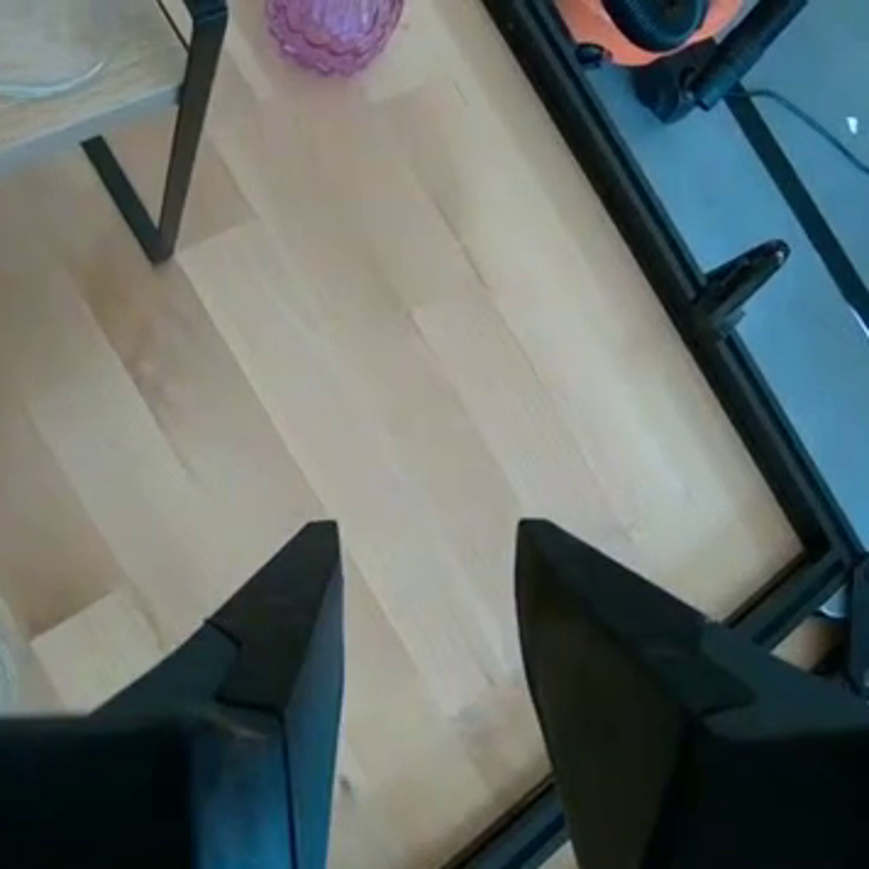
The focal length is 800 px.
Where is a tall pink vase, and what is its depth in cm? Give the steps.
Pixel: (328, 40)
Edges: (274, 37), (389, 37)
Apparent span = 389 - 274 = 115 px
Actual span: about 6.0 cm
Distance from the camera = focal length * actual span / apparent span = 800 * 6.0 / 115 = 41.7 cm
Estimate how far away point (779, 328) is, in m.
1.596
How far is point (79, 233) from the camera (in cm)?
37.3
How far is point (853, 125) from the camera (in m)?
1.772
